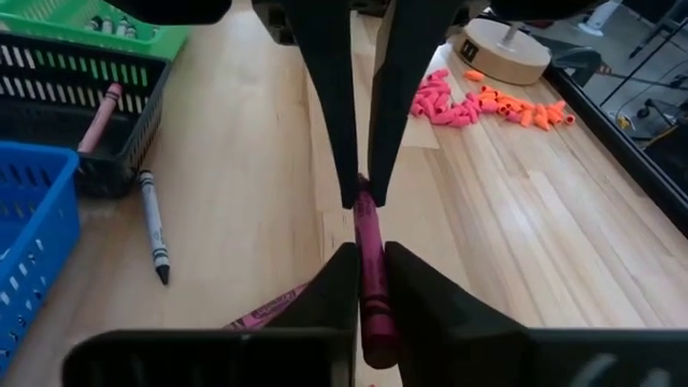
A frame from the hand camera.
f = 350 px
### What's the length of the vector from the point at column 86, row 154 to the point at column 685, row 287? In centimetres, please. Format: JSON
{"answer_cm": 47.5}

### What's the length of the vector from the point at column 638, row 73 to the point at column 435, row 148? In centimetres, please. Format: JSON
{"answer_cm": 391.3}

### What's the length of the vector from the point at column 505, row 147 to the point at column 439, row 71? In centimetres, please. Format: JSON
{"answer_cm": 14.1}

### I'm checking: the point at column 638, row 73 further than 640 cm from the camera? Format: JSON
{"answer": false}

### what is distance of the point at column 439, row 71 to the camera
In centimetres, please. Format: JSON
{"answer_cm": 45.9}

